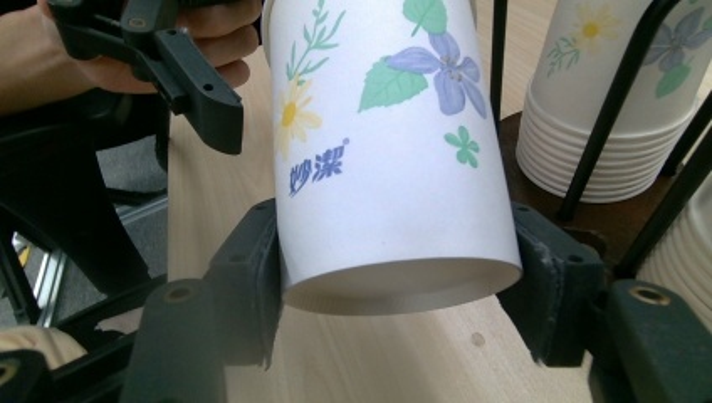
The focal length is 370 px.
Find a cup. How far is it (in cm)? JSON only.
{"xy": [397, 224], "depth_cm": 5.8}
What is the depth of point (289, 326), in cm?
19.1
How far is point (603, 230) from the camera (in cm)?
17.9
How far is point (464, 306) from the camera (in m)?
0.18
